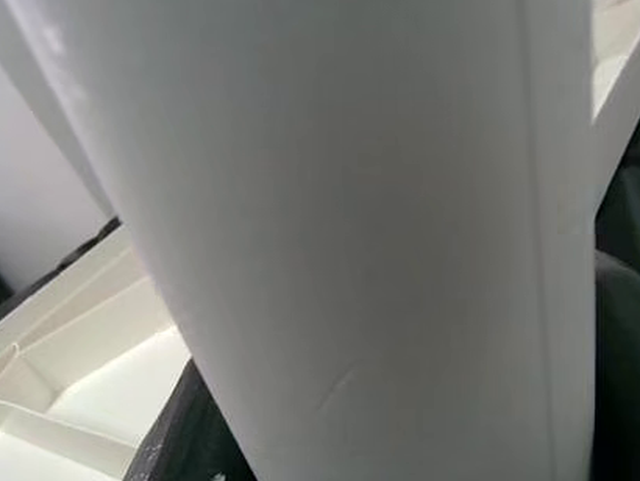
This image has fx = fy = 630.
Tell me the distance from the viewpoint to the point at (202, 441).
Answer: 6.2 cm, roughly.
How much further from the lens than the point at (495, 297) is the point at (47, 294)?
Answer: Estimated 34.7 cm.
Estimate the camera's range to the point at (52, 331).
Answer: Somewhere near 37.8 cm.
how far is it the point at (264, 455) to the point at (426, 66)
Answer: approx 3.7 cm
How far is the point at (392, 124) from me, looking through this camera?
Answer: About 5.0 cm from the camera.
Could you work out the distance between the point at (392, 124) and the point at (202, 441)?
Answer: About 3.6 cm.
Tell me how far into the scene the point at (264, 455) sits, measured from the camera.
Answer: 5.8 cm or so.
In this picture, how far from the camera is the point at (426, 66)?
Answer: Roughly 4.8 cm from the viewpoint.
